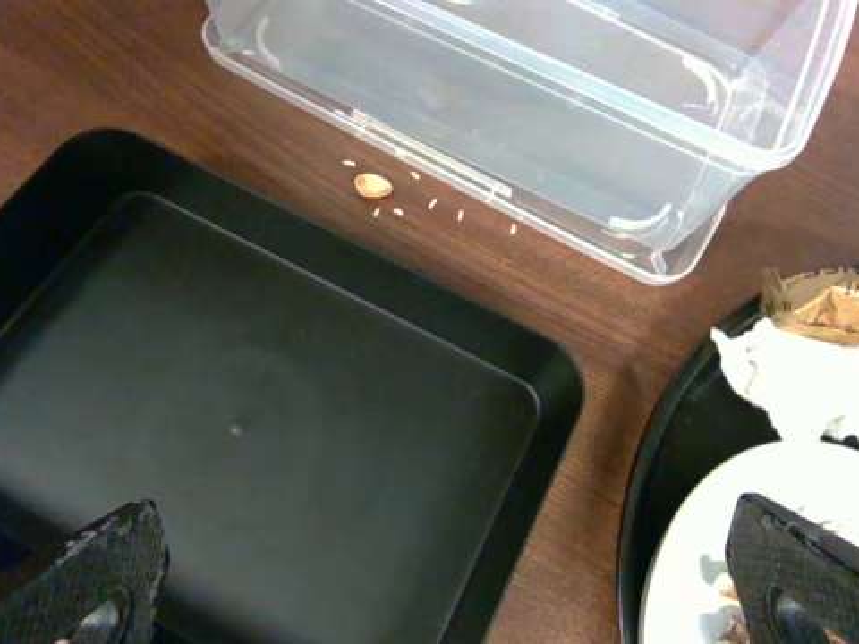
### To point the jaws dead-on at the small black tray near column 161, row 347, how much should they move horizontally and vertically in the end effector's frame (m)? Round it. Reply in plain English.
To center the small black tray near column 161, row 347 on the tool axis, the gripper moves 0.14 metres left and 0.06 metres down.

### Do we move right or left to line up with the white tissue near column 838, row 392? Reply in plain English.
Relative to the end effector, the white tissue near column 838, row 392 falls on the right.

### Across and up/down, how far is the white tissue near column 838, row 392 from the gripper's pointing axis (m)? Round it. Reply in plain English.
To center the white tissue near column 838, row 392 on the tool axis, the gripper moves 0.18 metres right and 0.08 metres down.

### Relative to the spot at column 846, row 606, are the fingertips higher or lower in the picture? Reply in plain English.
In the picture, the fingertips appear higher than the spot at column 846, row 606.

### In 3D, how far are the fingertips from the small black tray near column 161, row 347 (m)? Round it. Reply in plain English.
Right now, the small black tray near column 161, row 347 is 0.23 metres from the gripper tips.

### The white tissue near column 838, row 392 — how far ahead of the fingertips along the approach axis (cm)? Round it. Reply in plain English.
Projected onto the approach axis, the distance from the fingertips to the white tissue near column 838, row 392 comes to 16 centimetres.

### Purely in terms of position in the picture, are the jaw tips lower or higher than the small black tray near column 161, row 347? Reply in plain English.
The jaw tips are lower in the picture.

